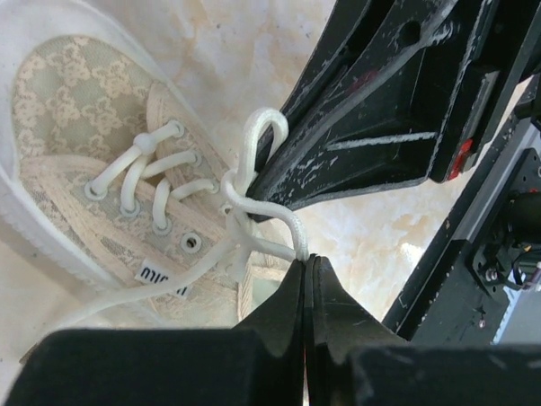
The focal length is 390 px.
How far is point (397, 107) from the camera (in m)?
0.15
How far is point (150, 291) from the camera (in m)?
0.17
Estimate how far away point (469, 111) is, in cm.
14.7
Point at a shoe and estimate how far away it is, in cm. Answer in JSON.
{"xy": [82, 144], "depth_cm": 17.8}
